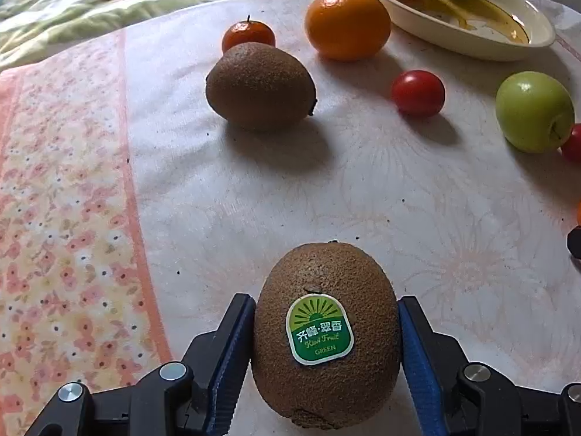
[request] Sweeping your eyes across this photo in one direction, from which side, right or left, should you start so that the small red tomato at (417, 93) is seen before the stickered kiwi?
[reply] right
[request] A shout from the camera bounces off each object. Which of the stickered kiwi or the small red tomato at (417, 93) sends its echo back slower?
[reply] the small red tomato
[request] If the stickered kiwi is ranked as less distant from the camera than the little tangerine at (248, 34), is that ranking correct or wrong?
[reply] correct
[request] If motion from the small red tomato at (417, 93)'s position to the little tangerine at (248, 34)'s position continued one more equal step, would it end up to the right or left of the little tangerine at (248, 34)?
[reply] left
[request] Which way should a wrist camera swing, left or right, to re-center its view from the large orange at (347, 24) to the little tangerine at (248, 34)?
[reply] left
